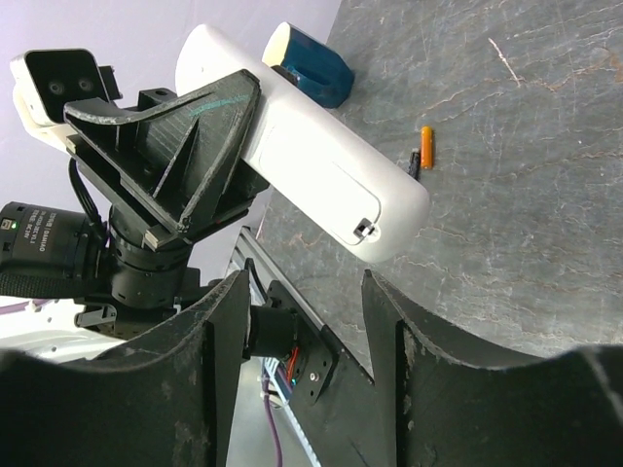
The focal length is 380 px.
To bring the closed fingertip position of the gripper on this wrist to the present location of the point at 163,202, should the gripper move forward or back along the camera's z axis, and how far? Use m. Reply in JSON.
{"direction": "forward", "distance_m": 0.043}

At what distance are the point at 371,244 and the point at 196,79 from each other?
0.113m

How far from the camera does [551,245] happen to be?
257mm

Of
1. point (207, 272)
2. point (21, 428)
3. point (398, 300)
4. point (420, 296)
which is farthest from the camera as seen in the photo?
point (207, 272)

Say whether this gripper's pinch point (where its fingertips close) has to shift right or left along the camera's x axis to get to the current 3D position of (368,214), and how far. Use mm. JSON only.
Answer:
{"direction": "right", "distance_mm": 26}

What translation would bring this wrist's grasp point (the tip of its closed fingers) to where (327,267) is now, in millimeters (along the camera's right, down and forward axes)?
(25, 23, 330)

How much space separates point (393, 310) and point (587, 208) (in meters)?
0.214

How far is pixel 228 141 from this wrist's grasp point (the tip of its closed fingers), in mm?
72

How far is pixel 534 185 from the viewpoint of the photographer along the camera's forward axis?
0.276 meters

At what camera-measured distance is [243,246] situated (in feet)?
2.392

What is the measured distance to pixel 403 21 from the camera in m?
0.458

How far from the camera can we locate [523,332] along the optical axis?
260 millimetres

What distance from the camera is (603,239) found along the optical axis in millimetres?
232

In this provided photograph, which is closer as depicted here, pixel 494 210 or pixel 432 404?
pixel 432 404

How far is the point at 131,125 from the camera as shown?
0.649ft

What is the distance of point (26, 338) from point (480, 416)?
428mm

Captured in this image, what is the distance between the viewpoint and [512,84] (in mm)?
310

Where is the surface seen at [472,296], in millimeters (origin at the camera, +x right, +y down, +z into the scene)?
(128, 49, 299)

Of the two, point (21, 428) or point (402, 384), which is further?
point (402, 384)

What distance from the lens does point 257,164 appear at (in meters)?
0.180

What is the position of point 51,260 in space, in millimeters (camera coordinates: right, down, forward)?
(-166, 17, 242)

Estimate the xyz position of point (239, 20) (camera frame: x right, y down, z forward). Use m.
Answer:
(-0.114, -0.347, 0.615)

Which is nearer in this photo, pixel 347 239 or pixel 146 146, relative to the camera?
pixel 347 239

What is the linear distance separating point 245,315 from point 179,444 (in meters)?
0.068

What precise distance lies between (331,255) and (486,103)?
0.240 metres

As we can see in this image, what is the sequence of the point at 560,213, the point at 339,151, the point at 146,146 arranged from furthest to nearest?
the point at 560,213, the point at 146,146, the point at 339,151

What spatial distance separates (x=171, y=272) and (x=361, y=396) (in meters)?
0.224
